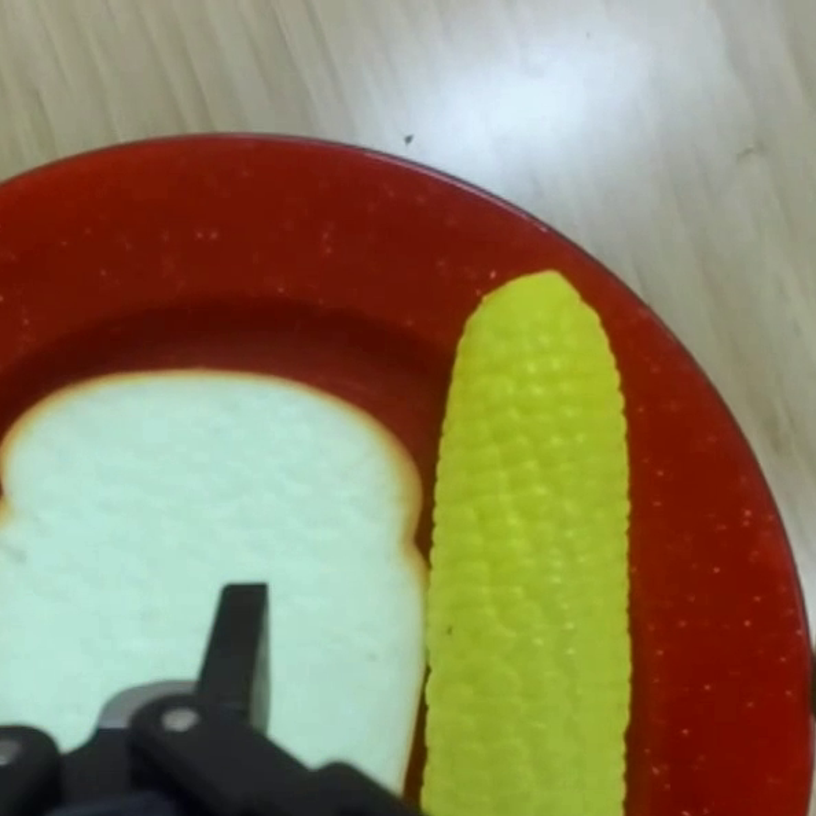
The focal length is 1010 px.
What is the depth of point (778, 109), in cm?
23.7
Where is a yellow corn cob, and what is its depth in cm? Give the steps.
Position in the image: (524, 627)
Edges: (432, 558), (627, 563)
Size in the image = sqrt((627 - 432)^2 + (563 - 558)^2) = 195 px
Physical size: about 3.8 cm
Distance = focal length * physical size / size in the image = 1010 * 3.8 / 195 = 19.7 cm
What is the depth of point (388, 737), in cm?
20.5
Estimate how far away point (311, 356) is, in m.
0.230
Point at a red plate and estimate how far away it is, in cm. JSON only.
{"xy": [298, 258], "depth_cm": 22.0}
